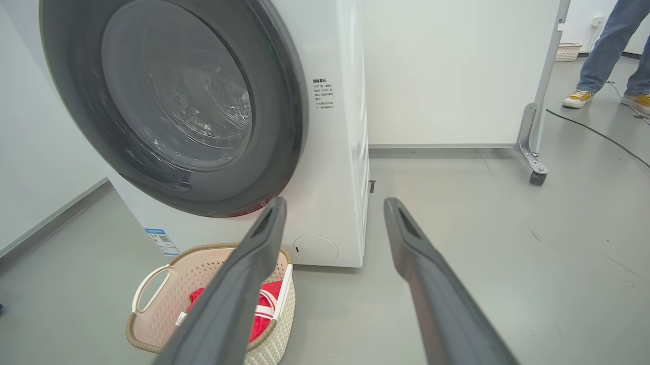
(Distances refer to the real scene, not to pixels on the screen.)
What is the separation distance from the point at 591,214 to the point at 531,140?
336 millimetres

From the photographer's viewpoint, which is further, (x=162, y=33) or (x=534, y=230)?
(x=534, y=230)

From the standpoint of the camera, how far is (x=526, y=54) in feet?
2.426

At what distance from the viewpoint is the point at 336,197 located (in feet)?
1.626

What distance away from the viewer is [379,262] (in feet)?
2.155

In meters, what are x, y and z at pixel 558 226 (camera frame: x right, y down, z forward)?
(0.653, 0.074, 0.670)

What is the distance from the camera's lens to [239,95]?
1.429 feet

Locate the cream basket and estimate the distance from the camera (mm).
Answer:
(152, 314), 470 mm

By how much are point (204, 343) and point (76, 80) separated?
23.87 inches

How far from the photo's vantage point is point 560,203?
74.5cm

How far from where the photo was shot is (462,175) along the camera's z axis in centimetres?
93.9

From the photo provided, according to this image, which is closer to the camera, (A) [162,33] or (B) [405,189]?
(A) [162,33]

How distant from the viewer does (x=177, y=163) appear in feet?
1.698

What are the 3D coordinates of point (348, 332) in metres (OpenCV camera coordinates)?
(0.048, 0.279, 0.519)

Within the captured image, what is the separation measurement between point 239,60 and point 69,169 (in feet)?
3.510

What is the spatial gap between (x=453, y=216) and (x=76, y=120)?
3.096 feet

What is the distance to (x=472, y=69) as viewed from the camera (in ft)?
2.623

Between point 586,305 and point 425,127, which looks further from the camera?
point 425,127

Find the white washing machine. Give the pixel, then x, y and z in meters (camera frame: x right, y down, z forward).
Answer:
[334,167], at (0.017, -0.061, 0.455)

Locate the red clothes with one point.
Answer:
(261,314)
